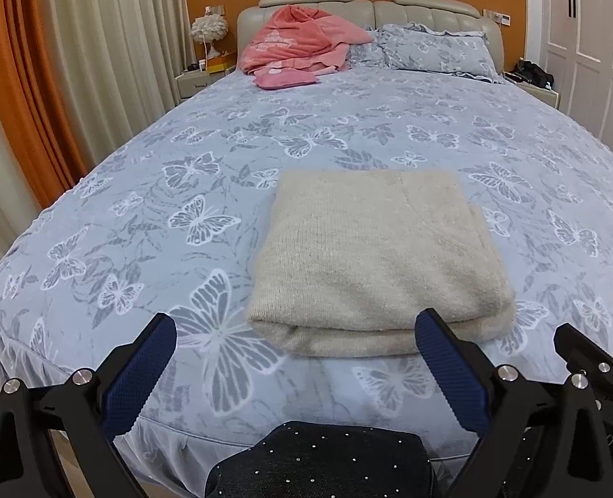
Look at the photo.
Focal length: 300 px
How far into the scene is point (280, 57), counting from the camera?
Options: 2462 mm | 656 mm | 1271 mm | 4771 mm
1271 mm
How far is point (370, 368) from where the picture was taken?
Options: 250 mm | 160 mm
250 mm
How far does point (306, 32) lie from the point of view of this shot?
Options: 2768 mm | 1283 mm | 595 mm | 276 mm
1283 mm
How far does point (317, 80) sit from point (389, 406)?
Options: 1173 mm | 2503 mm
1173 mm
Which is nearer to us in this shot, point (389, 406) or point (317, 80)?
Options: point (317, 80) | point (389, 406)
point (389, 406)
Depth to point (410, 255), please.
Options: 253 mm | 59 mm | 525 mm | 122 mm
253 mm
